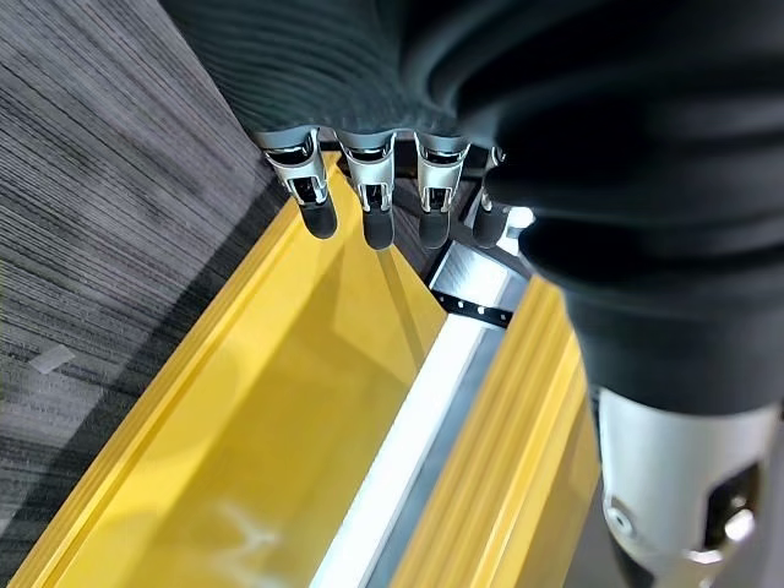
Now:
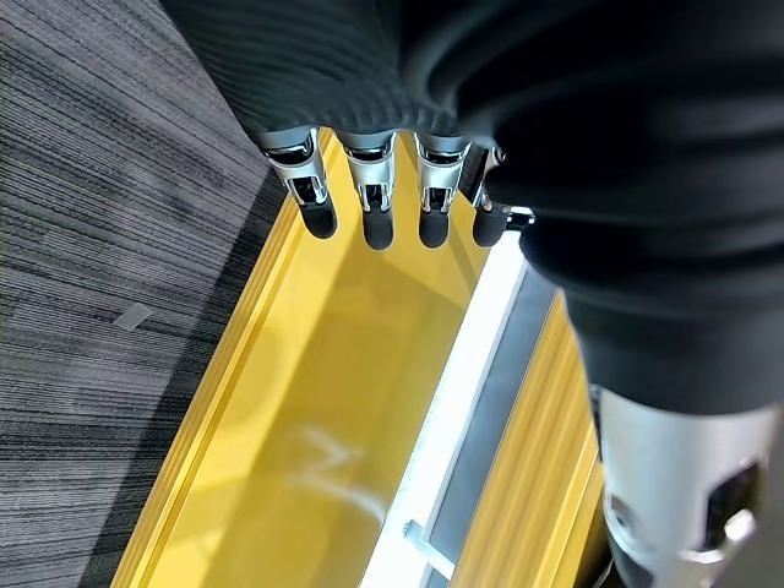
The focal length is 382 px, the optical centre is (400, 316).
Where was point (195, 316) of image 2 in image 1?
[120, 365]
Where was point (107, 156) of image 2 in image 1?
[66, 195]
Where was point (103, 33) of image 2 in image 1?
[92, 86]
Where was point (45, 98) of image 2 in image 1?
[16, 133]
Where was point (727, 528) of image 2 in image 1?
on the gripper
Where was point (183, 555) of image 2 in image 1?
out of view
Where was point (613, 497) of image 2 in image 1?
on the gripper
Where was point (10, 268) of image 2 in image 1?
out of view
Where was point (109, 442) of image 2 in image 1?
out of view
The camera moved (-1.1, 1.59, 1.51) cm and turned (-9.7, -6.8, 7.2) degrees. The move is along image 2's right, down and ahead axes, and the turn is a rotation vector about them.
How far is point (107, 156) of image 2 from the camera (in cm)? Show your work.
Match in image 1: (66, 195)
Lens distortion: small
Without the rotation = (66, 195) rotated by (9.7, 6.8, -7.2) degrees = (107, 175)
Parallax in y = 175 - 156 = 19 px
Pixels from centre = 175 - 316 = -141 px
Depth = (focal length × move down - pixels from centre × move ahead) / parallax = (382 × 1.59 - (-141) × 1.51) / 19 = (607.38 - (-212.91)) / 19 = 820.29 / 19 = 43.2 cm
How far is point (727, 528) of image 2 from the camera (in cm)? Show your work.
Match in image 1: it moves with the camera, so can't triangulate
Depth ≈ 6.6 cm
